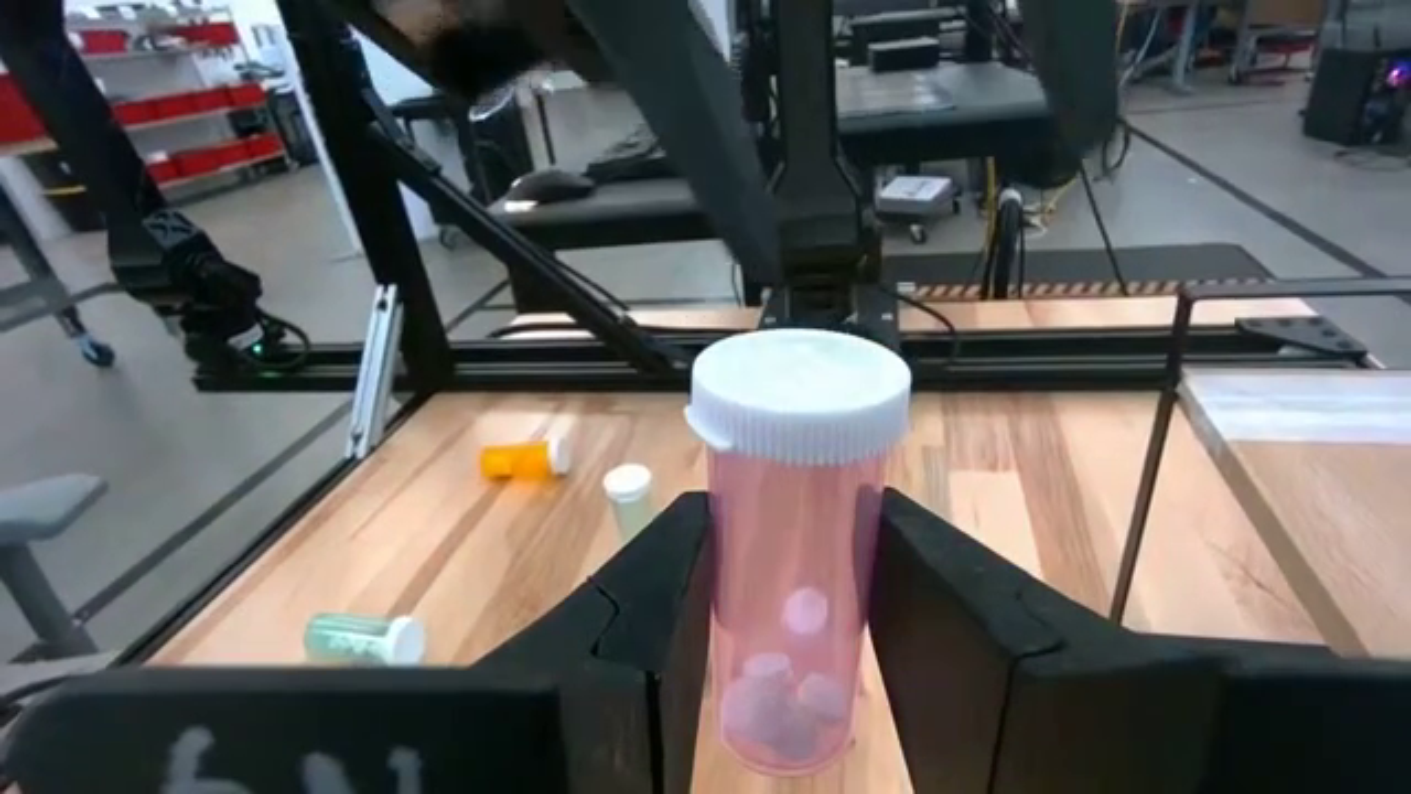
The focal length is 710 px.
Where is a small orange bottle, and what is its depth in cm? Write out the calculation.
Pixel: (536, 459)
Edges: (481, 467), (568, 455)
Size in pixels = √((568 − 481)² + (467 − 455)²) = 88 px
True size ≈ 6.7 cm
Distance from the camera = focal length × true size ÷ size in pixels = 710 × 6.7 ÷ 88 = 54.1 cm
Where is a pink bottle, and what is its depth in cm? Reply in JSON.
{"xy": [796, 415], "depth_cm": 7.9}
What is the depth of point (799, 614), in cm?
9.1
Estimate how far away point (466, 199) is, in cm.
57.3
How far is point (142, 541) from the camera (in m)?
1.957
